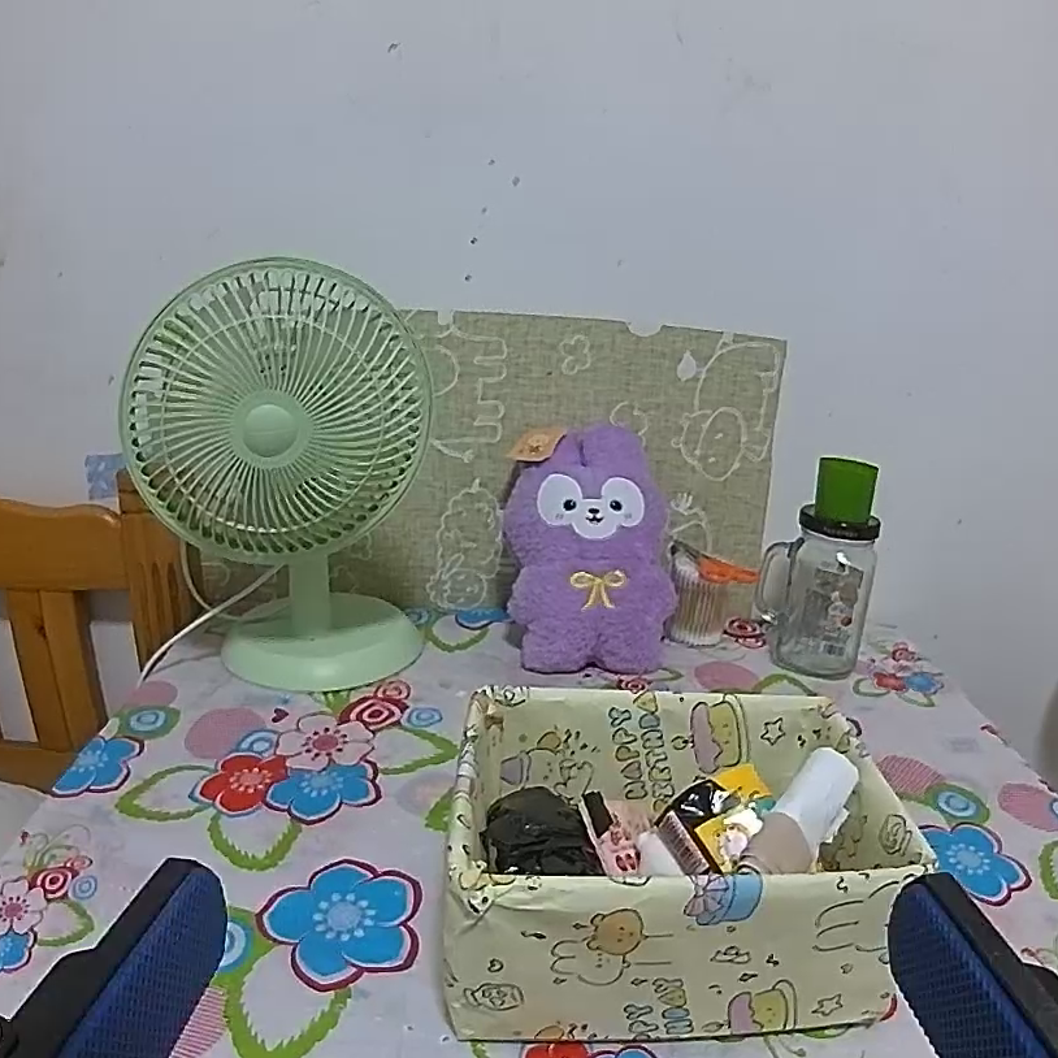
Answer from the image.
Q: Which is closer to where the photo was taken from, the yellow cartoon-print box at (541, 953) or the purple plush toy at (584, 524)?
(1) the purple plush toy (2) the yellow cartoon-print box
A: 2
Q: Judging by the image, how wide do you think the purple plush toy at (584, 524) is?
(1) 0.24 meters (2) 0.13 meters
A: 2
Q: How much is the distance from the purple plush toy at (584, 524) to the yellow cartoon-print box at (541, 953)?
(1) 0.10 meters (2) 0.43 meters (3) 0.05 meters (4) 0.21 meters
A: 2
